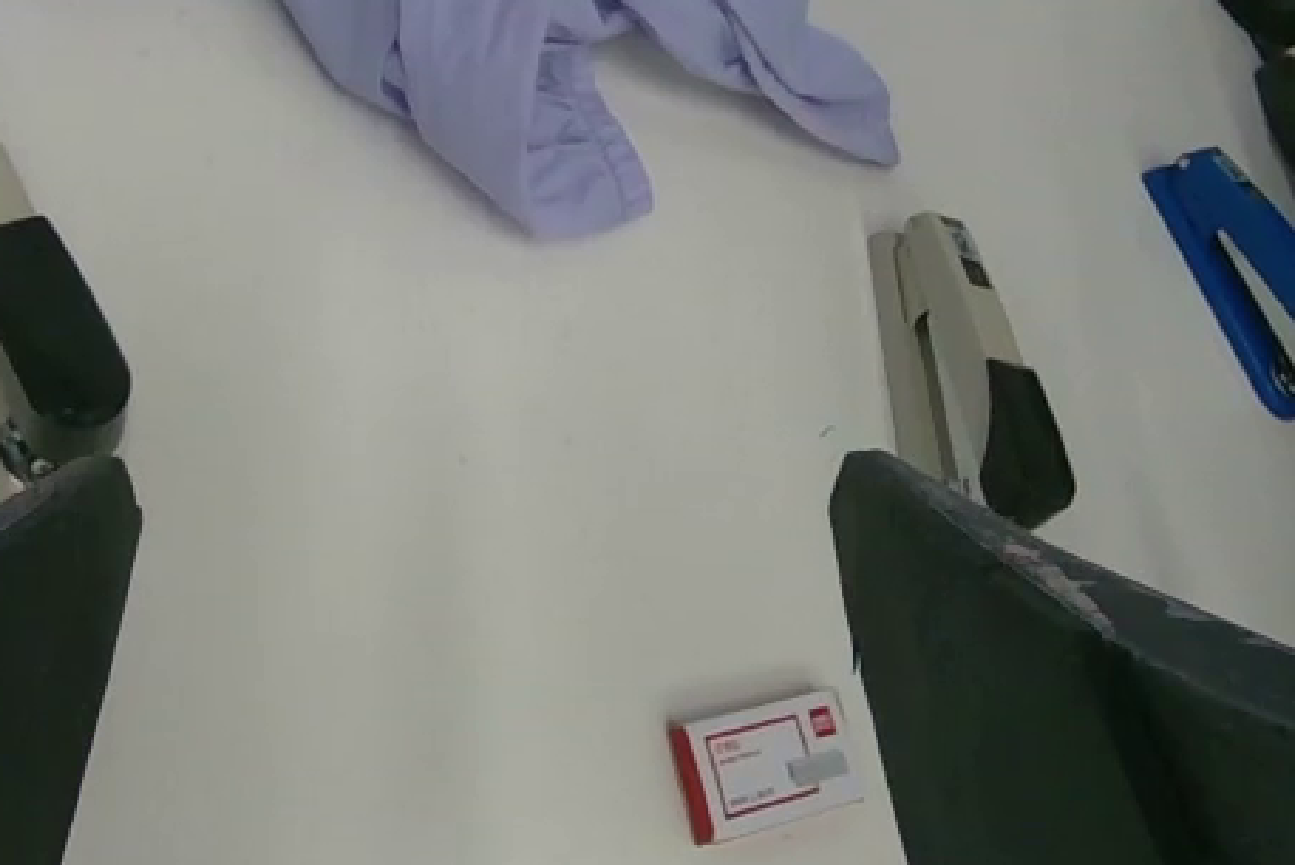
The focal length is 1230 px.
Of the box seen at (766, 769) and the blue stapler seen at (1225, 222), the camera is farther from the blue stapler.
